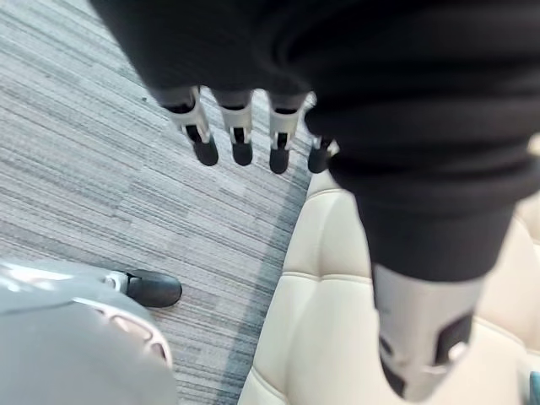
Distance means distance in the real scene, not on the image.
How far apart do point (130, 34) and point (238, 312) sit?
570 millimetres

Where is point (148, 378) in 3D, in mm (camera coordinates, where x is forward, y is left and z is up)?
(196, 98, -129)

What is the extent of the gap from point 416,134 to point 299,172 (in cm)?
66.2

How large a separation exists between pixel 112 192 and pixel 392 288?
57.2cm

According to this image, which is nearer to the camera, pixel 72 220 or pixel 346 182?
pixel 346 182

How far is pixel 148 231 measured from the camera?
524mm

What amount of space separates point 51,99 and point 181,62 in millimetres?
620

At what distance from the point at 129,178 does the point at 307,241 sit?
0.389 meters

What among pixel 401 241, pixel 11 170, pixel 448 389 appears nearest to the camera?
pixel 401 241

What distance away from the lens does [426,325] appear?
7.0cm

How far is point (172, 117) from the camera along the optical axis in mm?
126

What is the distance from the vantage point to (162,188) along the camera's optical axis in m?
0.551

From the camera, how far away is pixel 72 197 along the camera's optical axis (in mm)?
480

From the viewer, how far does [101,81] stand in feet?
1.778

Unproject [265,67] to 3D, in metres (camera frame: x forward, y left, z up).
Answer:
(0.070, 0.003, 0.040)

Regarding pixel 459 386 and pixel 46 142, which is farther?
pixel 46 142

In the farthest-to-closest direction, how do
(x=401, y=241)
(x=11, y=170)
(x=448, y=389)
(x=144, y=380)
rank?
(x=11, y=170) > (x=448, y=389) > (x=144, y=380) > (x=401, y=241)

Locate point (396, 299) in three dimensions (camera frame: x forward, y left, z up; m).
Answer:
(0.071, -0.034, -0.025)

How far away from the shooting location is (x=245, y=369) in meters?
0.544

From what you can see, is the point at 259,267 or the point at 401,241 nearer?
the point at 401,241

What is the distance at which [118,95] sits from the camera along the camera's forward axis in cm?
55.0

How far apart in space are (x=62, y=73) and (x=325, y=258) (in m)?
0.637

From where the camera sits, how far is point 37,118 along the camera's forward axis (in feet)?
1.584
